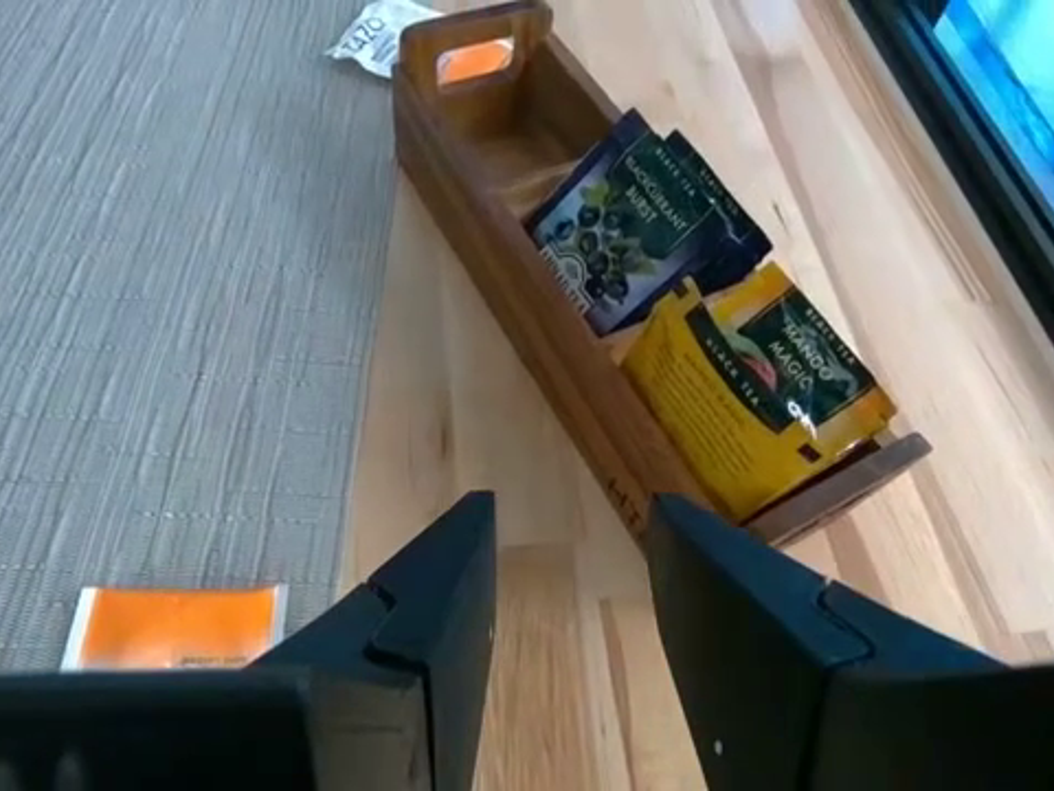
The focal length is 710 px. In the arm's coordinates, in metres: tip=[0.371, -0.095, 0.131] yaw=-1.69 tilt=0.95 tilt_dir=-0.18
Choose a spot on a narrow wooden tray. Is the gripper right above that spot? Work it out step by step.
Narrow wooden tray: pixel (508, 273)
Going straight down, the gripper lands at: (516, 698)
Offset right in the image ≈ -0.007 m
Offset up in the image ≈ 0.141 m
Image right, in the arm's axes = (cos(yaw), sin(yaw)) = (cos(-1.69), sin(-1.69)) = (-0.119, -0.993)
Image up, in the arm's axes = (-sin(yaw), cos(yaw)) = (0.993, -0.119)
Move = offset right × image right + offset up × image up = -0.007 × (-0.119, -0.993) + 0.141 × (0.993, -0.119) = (0.141, -0.010) m
Target = tip + move = (0.371, -0.095) + (0.141, -0.010) = (0.512, -0.105) m
Length of the move = √(0.141² + (-0.010)²) = 0.141 m
Lined up (within 0.02 m)? 0.141 ≥ 0.02, so no
